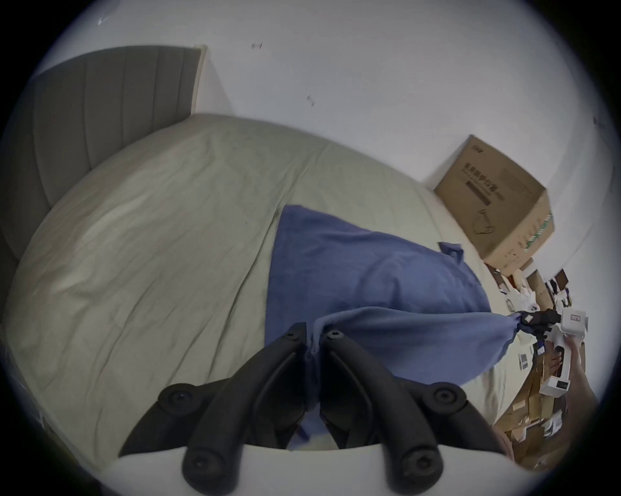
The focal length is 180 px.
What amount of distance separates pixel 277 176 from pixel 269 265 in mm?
248

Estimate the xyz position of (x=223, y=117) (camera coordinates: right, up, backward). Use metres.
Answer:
(-0.418, 0.629, -0.664)

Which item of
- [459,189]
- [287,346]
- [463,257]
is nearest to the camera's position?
[287,346]

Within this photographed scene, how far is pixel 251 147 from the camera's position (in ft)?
1.566

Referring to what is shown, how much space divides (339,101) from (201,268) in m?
0.910

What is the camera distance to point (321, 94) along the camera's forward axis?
25.85 inches

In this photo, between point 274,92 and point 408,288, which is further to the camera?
point 274,92

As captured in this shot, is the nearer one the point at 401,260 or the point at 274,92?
the point at 401,260

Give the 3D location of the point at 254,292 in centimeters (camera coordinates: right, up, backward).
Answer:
(-6.7, -5.1, -20.8)

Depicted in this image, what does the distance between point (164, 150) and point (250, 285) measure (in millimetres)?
468

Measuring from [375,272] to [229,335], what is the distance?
0.759 ft

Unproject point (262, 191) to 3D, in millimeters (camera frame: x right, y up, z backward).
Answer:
(-95, 111, -340)

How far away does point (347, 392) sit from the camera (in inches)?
2.45

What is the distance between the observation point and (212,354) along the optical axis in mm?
146

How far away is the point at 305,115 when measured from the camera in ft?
2.432

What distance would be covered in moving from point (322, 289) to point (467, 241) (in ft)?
2.770

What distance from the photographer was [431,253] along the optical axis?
1.281 feet

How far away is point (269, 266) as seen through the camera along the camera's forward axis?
0.781 feet

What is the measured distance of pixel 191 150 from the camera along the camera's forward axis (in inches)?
14.85

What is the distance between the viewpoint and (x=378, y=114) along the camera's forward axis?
2.336ft

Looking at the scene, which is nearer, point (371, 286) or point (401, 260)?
point (371, 286)

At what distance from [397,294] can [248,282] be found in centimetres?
22.5

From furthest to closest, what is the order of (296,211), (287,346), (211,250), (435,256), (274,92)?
(274,92), (435,256), (296,211), (211,250), (287,346)
